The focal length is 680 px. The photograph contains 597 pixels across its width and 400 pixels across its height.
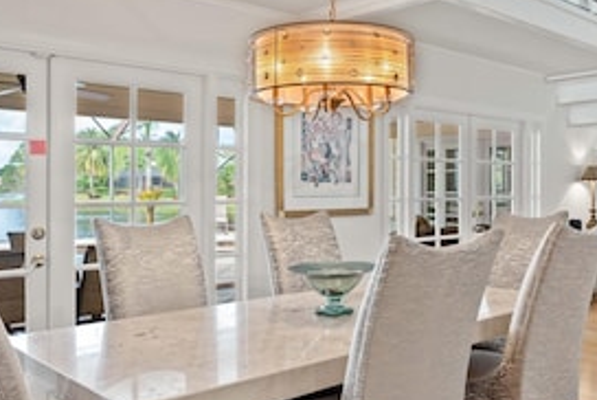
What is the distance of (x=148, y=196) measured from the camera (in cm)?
373

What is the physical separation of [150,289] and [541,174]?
4306mm

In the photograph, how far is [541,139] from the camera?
6.04m

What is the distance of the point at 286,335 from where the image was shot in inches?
86.5

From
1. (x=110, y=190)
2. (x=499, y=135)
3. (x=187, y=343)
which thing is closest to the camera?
(x=187, y=343)

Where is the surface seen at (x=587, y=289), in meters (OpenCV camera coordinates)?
(1.05, 0.32, 2.34)

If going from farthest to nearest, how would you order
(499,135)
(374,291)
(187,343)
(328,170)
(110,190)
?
(499,135) > (328,170) > (110,190) > (187,343) > (374,291)

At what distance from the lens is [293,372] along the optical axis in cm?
178

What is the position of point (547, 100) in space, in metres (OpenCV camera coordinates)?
(2.36, -0.94, 6.11)

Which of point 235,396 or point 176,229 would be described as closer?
point 235,396

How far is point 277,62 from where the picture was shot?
7.65 ft

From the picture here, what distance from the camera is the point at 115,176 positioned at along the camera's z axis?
363 centimetres

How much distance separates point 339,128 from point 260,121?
0.65 m

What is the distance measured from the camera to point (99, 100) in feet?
11.8

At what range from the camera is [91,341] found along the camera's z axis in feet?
7.29

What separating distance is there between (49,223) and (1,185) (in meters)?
0.27

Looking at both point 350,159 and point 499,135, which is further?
point 499,135

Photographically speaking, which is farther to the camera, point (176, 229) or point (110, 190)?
point (110, 190)

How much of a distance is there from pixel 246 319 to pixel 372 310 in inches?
39.2

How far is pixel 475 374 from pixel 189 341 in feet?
3.45

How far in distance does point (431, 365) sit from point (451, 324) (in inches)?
4.7

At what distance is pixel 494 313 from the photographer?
2358mm

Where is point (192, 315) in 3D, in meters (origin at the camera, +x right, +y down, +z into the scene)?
(-0.38, 0.43, 2.61)
